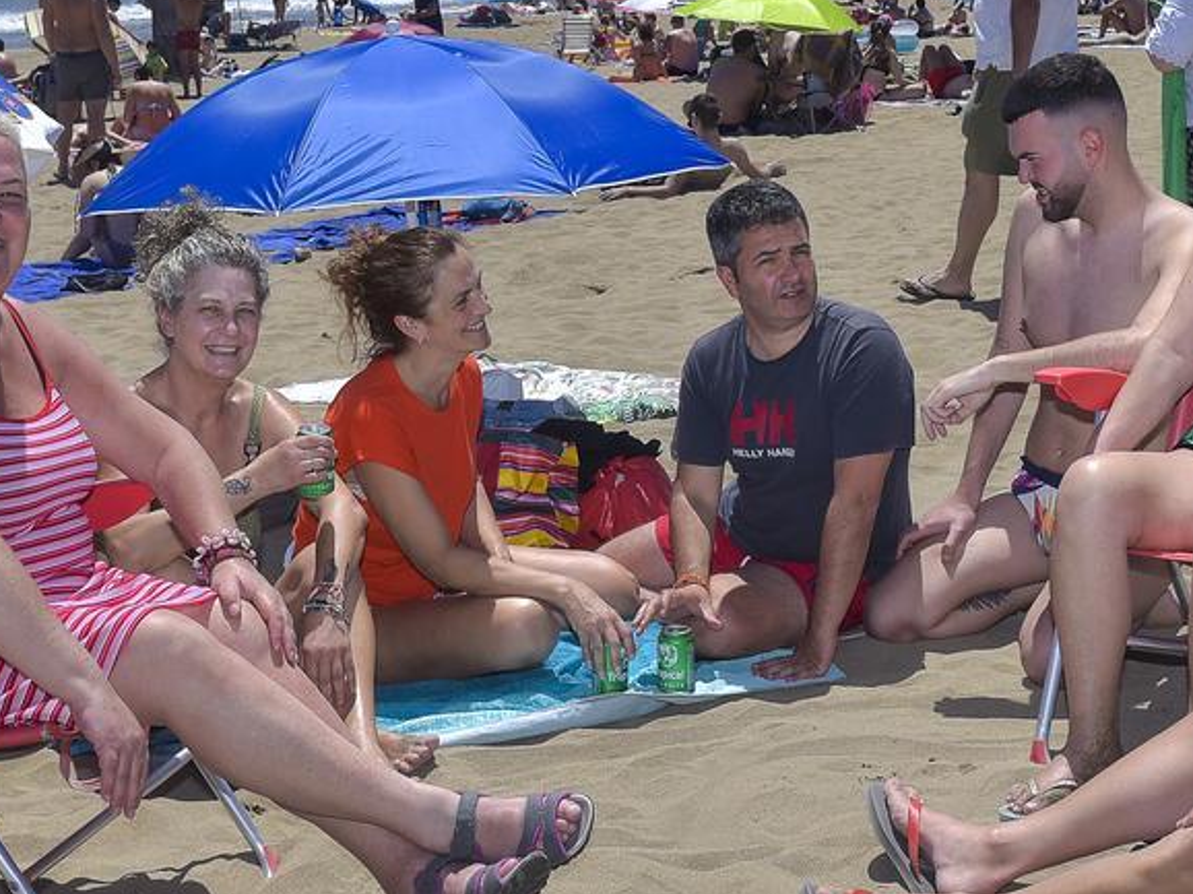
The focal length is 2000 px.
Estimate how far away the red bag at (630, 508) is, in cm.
478.5
